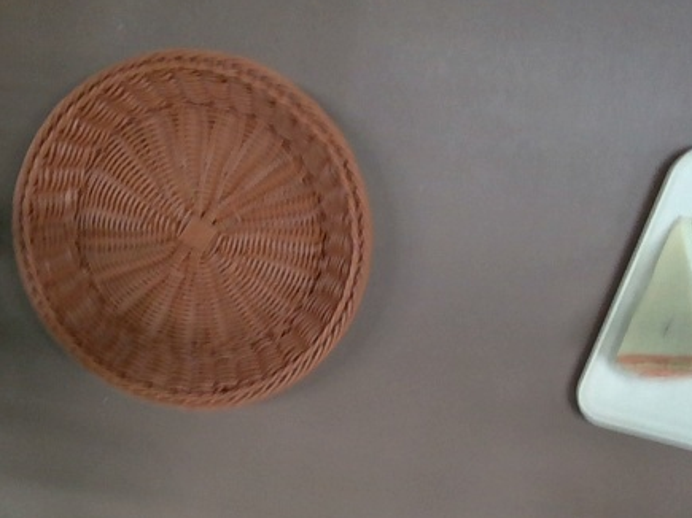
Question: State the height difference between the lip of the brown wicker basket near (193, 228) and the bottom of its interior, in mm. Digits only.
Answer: 42

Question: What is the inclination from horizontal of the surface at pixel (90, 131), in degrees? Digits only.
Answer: 56

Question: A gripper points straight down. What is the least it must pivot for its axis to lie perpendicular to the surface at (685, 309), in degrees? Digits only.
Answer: 89

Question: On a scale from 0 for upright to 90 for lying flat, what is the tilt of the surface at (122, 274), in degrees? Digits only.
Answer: 87

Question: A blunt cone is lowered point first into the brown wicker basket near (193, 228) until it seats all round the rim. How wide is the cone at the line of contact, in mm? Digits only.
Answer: 272

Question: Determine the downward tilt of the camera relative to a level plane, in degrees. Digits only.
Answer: 80

